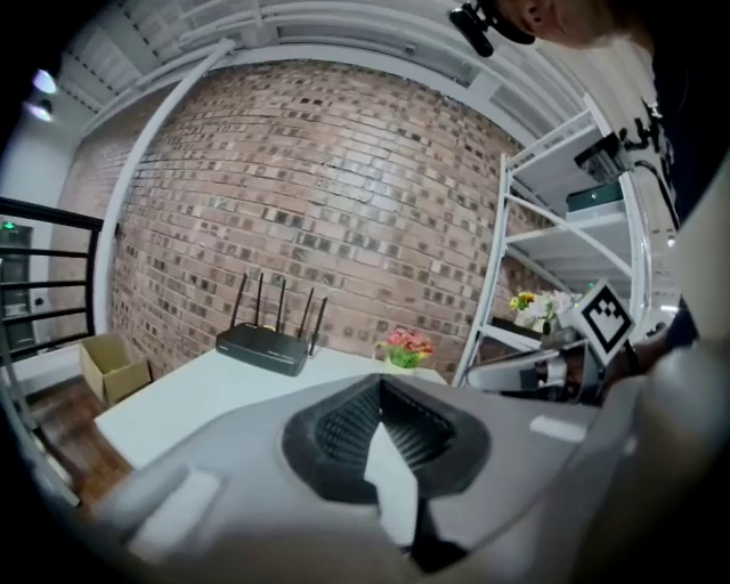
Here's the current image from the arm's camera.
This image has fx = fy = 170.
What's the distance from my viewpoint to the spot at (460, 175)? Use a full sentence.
The spot at (460, 175) has a depth from the camera of 66.7 centimetres.

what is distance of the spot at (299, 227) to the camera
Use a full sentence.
The z-distance from the camera to the spot at (299, 227) is 60.2 centimetres.

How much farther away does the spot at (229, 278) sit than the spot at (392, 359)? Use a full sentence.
Taking the spot at (392, 359) as the reference, the spot at (229, 278) is farther away by 7.6 centimetres.

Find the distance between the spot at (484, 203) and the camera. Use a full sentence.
The image puts the spot at (484, 203) at a depth of 69.0 centimetres.

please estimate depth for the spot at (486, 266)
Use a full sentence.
The camera is separated from the spot at (486, 266) by 70.7 centimetres.

